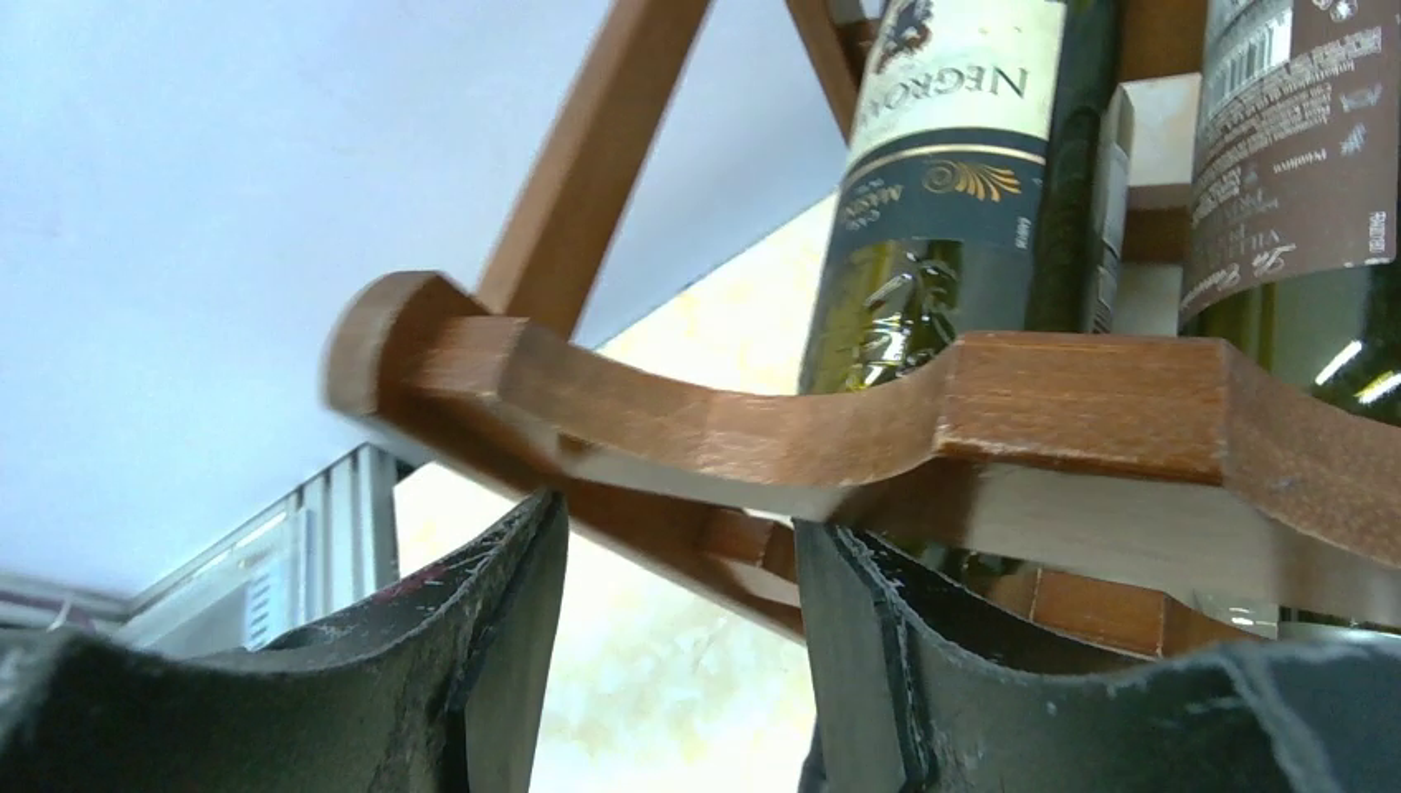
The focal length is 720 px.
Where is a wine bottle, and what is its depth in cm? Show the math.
Position in the image: (965, 248)
Opposite edges: (844, 172), (1101, 226)
Size in the image = √((1101 - 844)² + (226 - 172)²) = 263 px
Real size ≈ 6.7 cm
Depth = focal length × real size / size in the image = 720 × 6.7 / 263 = 18.3 cm
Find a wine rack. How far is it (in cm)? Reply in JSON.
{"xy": [1120, 458], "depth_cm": 6.8}
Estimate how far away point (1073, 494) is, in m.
0.076
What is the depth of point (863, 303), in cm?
17.4
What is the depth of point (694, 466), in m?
0.111
